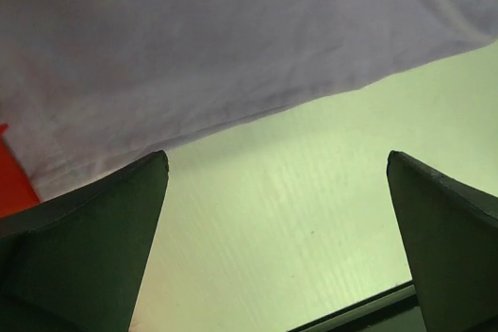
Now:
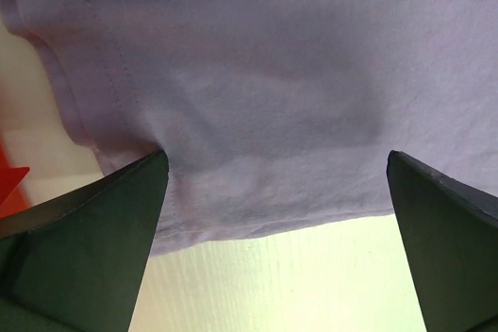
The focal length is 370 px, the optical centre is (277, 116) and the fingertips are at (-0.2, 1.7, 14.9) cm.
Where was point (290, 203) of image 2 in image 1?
[163, 122]
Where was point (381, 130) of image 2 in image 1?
[221, 42]
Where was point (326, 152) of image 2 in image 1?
[179, 71]
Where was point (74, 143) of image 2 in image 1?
out of view
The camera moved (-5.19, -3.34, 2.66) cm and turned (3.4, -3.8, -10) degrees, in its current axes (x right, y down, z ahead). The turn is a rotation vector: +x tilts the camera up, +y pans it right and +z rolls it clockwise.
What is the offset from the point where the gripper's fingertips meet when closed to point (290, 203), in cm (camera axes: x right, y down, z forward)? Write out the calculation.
Same point in image 1: (163, 122)
Lens distortion: small
Without the rotation = (163, 122) rotated by (-3.4, 3.8, 10) degrees = (188, 126)
Shift in x = 188 - 290 = -102 px
Pixels from centre = 188 - 277 = -89 px
Depth = (focal length * move right - pixels from centre * move ahead) / shift = (370 * (-5.19) - (-89) * 2.66) / (-102) = (-1920.3 - (-236.74)) / (-102) = -1683.56 / (-102) = 16.5 cm
Right of the camera = (x - centre x) * depth / focal length = (290 - 277) * 16.5 / 370 = 0.6 cm
Down from the camera = (y - centre y) * depth / focal length = (203 - 116) * 16.5 / 370 = 3.9 cm
Offset = (right, down, depth) - fingertips = (0.6, 3.9, 16.5) - (-0.2, 1.7, 14.9) = (0.8, 2.2, 1.6) cm
Would closing now pinch that exact spot? no
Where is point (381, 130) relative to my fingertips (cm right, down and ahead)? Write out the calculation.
Same point in image 1: (221, 42)
Lens distortion: small
Without the rotation = (221, 42) rotated by (-3.4, 3.8, 10) degrees = (258, 59)
Shift in x = 258 - 381 = -123 px
Pixels from centre = 258 - 277 = -19 px
Depth = (focal length * move right - pixels from centre * move ahead) / shift = (370 * (-5.19) - (-19) * 2.66) / (-123) = (-1920.3 - (-50.54)) / (-123) = -1869.76 / (-123) = 15.2 cm
Right of the camera = (x - centre x) * depth / focal length = (381 - 277) * 15.2 / 370 = 4.3 cm
Down from the camera = (y - centre y) * depth / focal length = (130 - 116) * 15.2 / 370 = 0.6 cm
Offset = (right, down, depth) - fingertips = (4.3, 0.6, 15.2) - (-0.2, 1.7, 14.9) = (4.5, -1.1, 0.3) cm
Would closing now pinch that exact spot? maybe
